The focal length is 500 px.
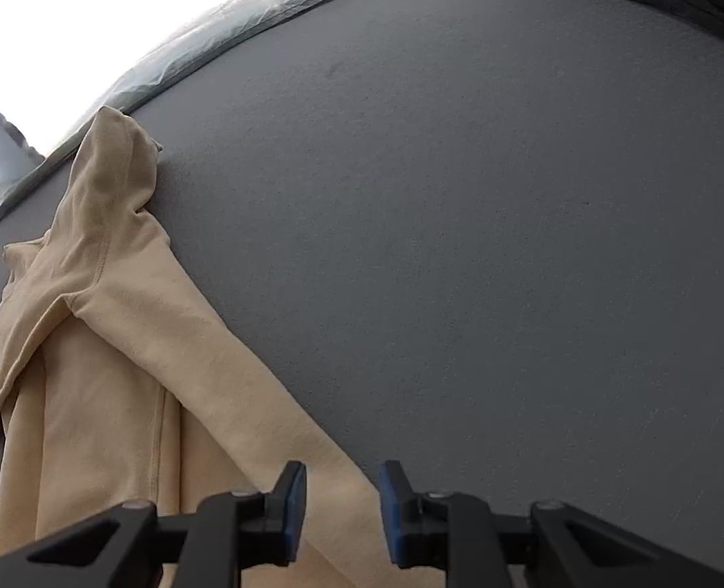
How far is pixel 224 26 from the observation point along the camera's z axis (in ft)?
1.745

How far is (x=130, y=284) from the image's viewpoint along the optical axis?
0.903 ft

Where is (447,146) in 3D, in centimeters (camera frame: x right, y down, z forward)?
(5.5, -9.6, 31.3)

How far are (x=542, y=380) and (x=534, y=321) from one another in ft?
0.100

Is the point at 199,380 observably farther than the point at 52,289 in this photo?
No

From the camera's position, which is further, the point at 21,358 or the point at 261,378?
the point at 21,358

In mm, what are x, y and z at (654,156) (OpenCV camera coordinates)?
(177, -88, 260)

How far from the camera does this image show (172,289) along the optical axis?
0.274 meters

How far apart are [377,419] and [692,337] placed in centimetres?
15.2

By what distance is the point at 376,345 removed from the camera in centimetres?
24.2

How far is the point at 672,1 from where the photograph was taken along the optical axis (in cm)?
33.5

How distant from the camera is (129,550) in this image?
67 mm

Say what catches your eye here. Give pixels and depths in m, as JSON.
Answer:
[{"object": "beige long-sleeved shirt", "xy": [120, 366], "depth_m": 0.254}, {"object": "dark grey table", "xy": [504, 219], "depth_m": 0.263}]

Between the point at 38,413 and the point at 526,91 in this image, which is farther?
the point at 526,91

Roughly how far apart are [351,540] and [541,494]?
0.079 metres

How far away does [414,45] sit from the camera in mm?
411

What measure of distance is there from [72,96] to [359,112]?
0.373 m

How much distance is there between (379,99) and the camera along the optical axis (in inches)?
14.53
